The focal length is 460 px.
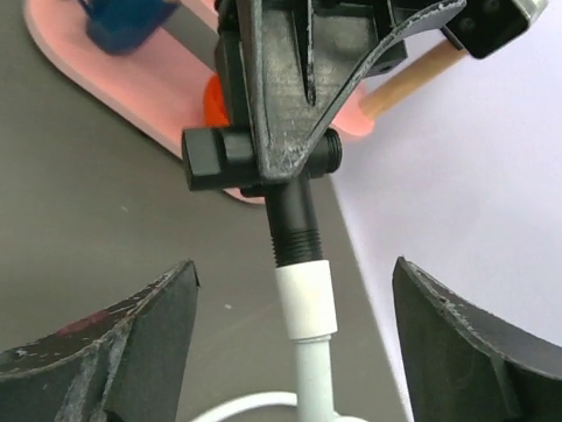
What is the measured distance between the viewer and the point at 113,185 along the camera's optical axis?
0.506 metres

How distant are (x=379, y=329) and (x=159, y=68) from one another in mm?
515

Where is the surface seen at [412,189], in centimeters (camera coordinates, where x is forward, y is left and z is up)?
(76.7, -22.3, 3.7)

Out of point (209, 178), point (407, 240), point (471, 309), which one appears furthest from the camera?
point (407, 240)

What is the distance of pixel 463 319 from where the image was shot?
3.65 inches

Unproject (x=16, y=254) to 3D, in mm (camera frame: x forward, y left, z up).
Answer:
(405, 228, -38)

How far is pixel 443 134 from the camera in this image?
2.432ft

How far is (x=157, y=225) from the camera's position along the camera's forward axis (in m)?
0.523

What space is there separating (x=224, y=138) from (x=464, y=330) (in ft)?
0.388

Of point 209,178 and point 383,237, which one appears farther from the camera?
point 383,237

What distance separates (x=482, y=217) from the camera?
2.228 ft

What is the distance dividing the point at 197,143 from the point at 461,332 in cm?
12.3

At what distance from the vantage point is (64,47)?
51.0 cm

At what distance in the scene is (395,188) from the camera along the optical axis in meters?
0.788

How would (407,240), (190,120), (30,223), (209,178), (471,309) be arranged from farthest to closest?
(407,240) > (190,120) > (30,223) > (209,178) > (471,309)

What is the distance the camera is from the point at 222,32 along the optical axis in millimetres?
211

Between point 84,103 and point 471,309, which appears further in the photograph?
point 84,103

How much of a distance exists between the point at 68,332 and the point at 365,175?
77.3 centimetres

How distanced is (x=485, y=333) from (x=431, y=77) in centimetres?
50.6

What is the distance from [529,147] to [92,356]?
0.700 m

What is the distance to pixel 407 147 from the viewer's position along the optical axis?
0.784 metres

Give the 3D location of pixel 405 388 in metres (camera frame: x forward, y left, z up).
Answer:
(0.711, -0.197, -0.282)

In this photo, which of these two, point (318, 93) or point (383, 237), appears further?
point (383, 237)
